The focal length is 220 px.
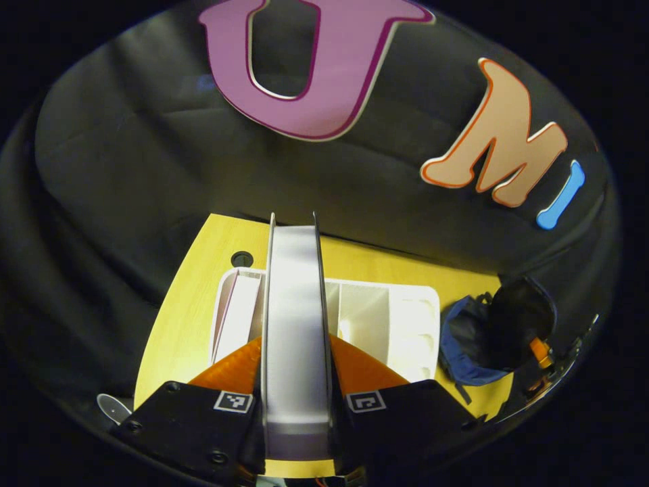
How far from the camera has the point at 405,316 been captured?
0.31 m

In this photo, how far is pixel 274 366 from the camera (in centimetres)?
9.0

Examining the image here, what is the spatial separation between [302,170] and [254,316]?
0.955ft

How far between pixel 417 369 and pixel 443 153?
39.6cm

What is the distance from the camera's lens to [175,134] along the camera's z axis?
0.28 m

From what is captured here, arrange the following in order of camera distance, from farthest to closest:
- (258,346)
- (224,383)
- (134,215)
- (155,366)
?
1. (134,215)
2. (155,366)
3. (258,346)
4. (224,383)

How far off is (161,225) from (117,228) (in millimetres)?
123

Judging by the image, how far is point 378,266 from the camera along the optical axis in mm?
587

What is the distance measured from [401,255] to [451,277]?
0.23 metres

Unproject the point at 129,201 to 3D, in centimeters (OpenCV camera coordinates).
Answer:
(-42.1, -11.0, 32.3)

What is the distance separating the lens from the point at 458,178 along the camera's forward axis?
0.33 m

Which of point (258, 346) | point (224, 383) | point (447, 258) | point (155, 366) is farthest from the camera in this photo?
point (447, 258)

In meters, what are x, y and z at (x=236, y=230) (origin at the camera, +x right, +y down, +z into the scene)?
(-0.225, -0.038, 0.527)

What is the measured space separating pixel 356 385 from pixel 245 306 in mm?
157

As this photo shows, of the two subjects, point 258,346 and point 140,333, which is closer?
point 258,346

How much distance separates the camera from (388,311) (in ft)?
1.04

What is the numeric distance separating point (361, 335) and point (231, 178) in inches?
17.34

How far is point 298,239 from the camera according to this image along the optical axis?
15.5 cm

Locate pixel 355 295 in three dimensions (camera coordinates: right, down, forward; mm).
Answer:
(55, 98, 354)

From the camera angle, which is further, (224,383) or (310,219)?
(310,219)

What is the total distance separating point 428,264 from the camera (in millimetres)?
655

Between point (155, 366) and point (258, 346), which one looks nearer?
point (258, 346)

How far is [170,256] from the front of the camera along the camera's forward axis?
51.6 cm
